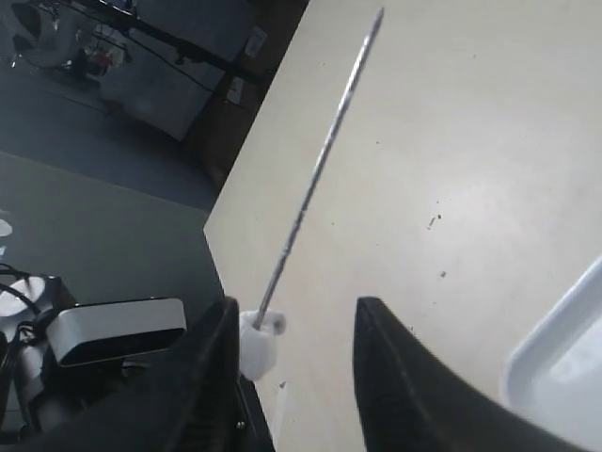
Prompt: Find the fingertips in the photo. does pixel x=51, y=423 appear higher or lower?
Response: Lower

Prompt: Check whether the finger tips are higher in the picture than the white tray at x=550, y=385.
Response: Yes

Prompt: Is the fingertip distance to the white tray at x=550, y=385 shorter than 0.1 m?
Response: No

